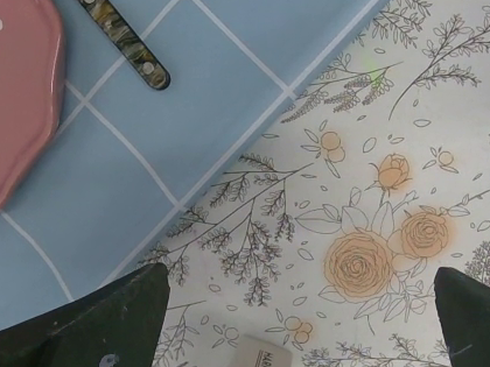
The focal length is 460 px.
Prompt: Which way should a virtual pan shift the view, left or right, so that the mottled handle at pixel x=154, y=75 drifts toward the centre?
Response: Left

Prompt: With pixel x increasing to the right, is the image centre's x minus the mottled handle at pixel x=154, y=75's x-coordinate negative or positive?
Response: Positive

